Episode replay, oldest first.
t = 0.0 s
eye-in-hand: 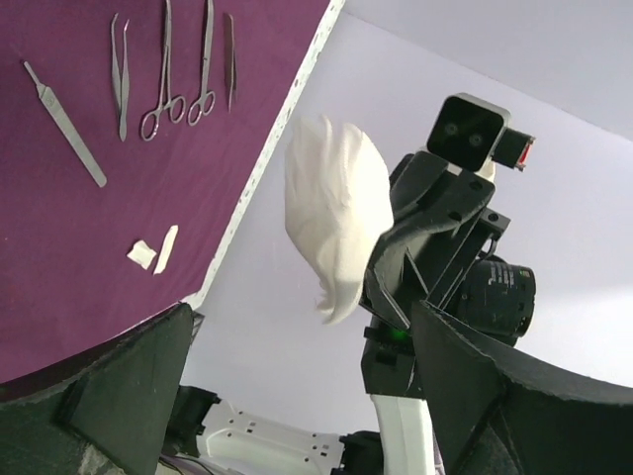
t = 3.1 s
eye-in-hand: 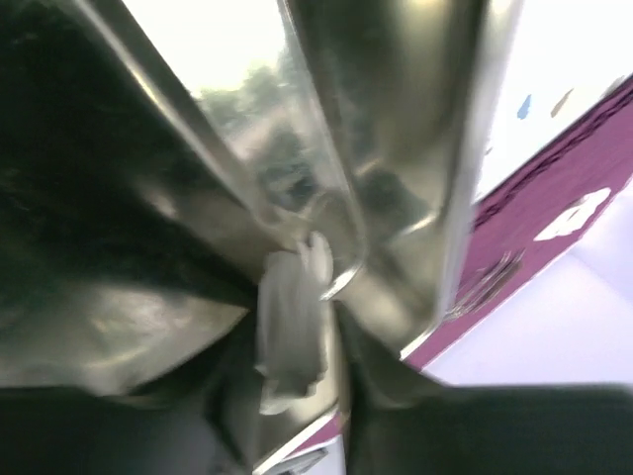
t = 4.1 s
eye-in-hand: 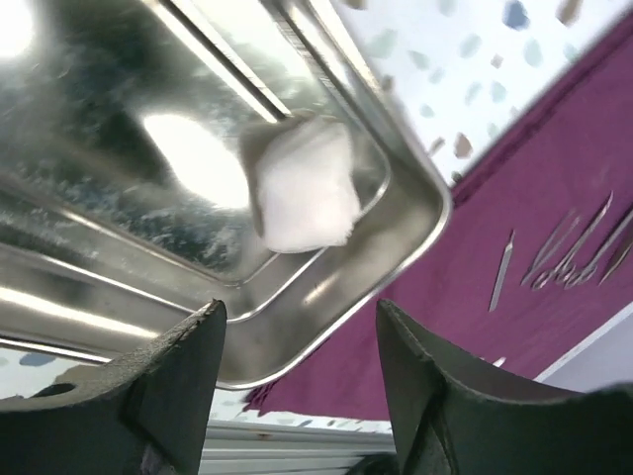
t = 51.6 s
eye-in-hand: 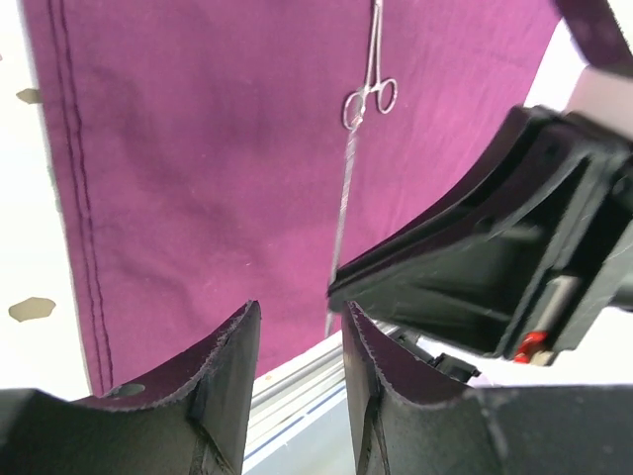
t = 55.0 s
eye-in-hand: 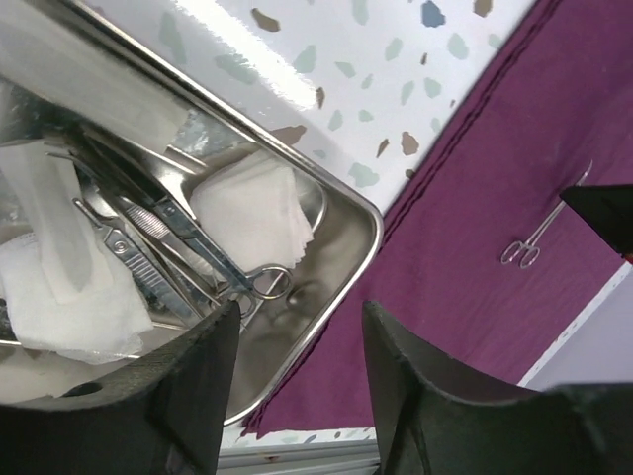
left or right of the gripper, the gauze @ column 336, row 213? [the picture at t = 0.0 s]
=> right
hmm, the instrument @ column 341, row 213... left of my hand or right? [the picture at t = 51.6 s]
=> right
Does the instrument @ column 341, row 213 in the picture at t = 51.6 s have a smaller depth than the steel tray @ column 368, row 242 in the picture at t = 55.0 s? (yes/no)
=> no
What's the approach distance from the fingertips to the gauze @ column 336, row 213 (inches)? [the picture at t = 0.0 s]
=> 0.3
